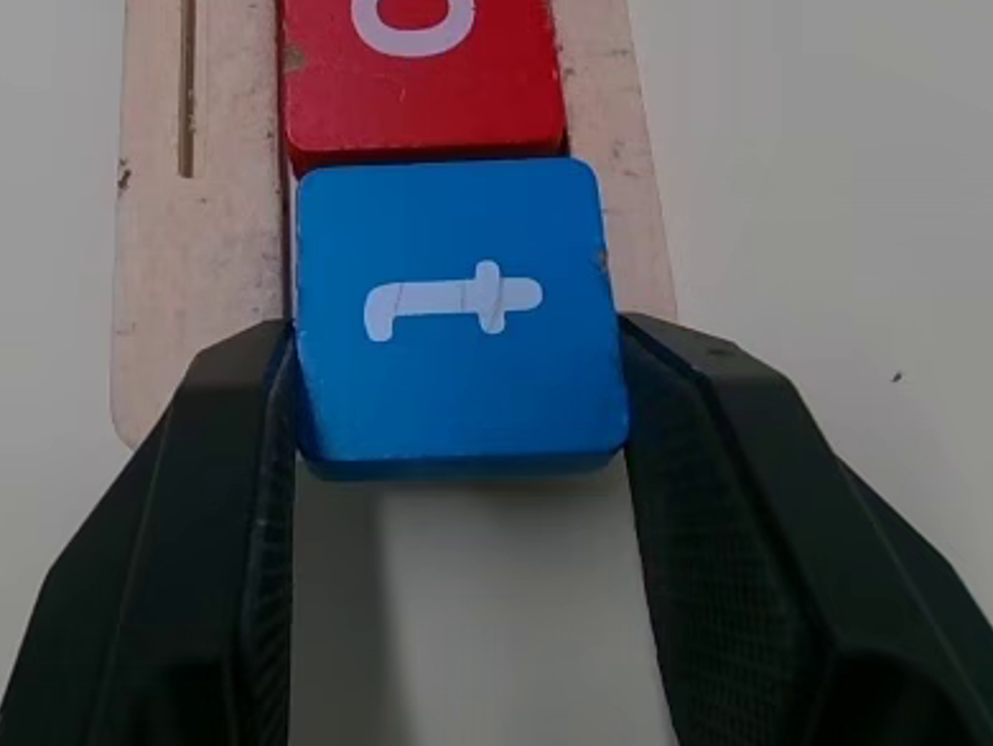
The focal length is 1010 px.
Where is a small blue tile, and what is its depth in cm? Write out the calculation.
Position in the image: (457, 327)
Edges: (296, 328), (614, 314)
Apparent span = √((614 − 296)² + (328 − 314)²) = 318 px
Real span ≈ 3.0 cm
Distance from the camera = focal length × real span ÷ apparent span = 1010 × 3.0 ÷ 318 = 9.5 cm
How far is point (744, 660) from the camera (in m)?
0.068
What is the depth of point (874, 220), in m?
0.115
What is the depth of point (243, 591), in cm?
6.3
